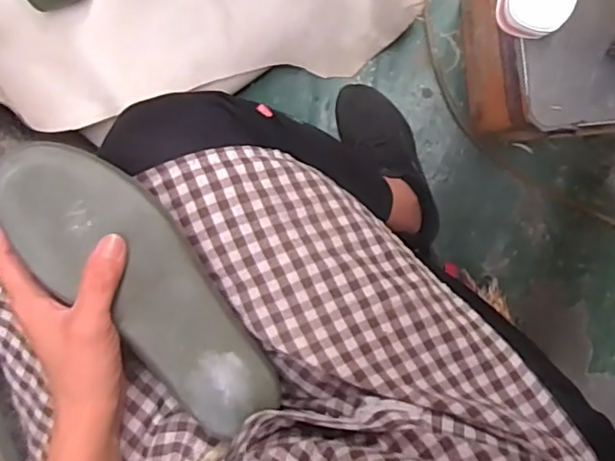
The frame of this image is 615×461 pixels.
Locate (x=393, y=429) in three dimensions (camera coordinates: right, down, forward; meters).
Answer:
(0.056, 0.128, 0.388)

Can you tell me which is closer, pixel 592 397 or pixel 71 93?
pixel 71 93

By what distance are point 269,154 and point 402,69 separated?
46.9 centimetres

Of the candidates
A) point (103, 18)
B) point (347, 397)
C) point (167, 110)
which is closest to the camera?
point (347, 397)

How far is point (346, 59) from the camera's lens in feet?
2.799

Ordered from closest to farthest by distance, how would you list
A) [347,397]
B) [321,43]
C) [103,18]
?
[347,397]
[103,18]
[321,43]

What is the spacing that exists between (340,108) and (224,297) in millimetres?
484

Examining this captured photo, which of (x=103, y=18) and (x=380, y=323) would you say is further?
(x=103, y=18)

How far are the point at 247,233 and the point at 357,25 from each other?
20.30 inches

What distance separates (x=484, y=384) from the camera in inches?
17.00

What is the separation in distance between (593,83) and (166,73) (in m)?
0.541

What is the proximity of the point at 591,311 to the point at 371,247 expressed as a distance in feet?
1.893

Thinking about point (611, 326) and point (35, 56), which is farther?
point (611, 326)

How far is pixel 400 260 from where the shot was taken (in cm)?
46.4

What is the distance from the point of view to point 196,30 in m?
0.769

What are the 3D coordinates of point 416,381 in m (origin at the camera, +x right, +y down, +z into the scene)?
(0.078, 0.106, 0.420)

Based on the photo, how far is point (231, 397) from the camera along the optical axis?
0.428 meters

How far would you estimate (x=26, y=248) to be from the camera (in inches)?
15.32

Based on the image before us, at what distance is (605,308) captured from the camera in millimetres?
872

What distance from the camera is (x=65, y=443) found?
1.285ft

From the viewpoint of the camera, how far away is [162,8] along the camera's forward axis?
0.746 m

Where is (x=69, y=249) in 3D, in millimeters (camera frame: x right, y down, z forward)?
(-153, 11, 389)

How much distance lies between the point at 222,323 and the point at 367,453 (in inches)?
5.83
